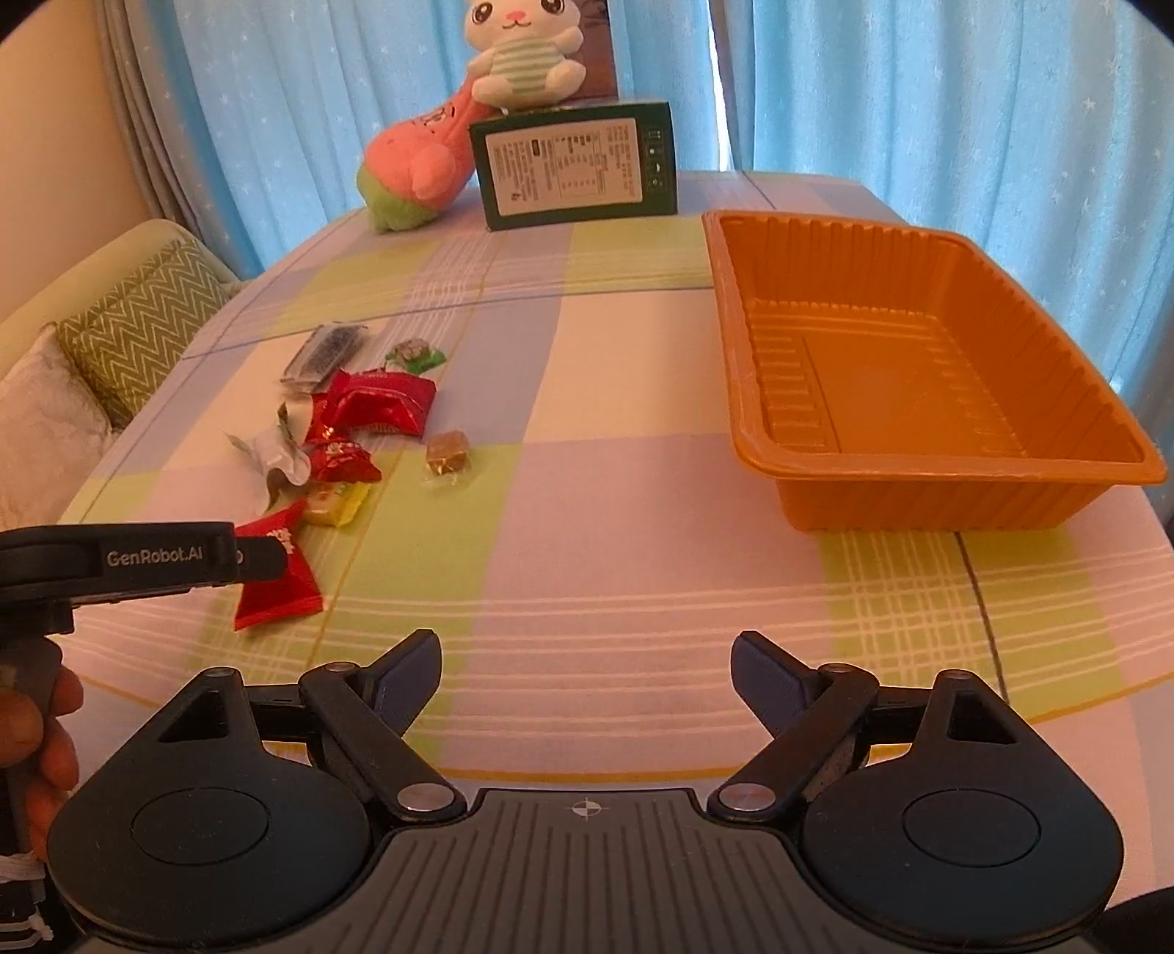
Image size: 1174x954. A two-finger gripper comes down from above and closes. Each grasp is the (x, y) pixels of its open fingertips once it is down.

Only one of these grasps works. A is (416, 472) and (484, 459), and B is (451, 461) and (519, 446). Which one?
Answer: A

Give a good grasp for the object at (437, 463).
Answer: [[412, 462], [489, 451]]

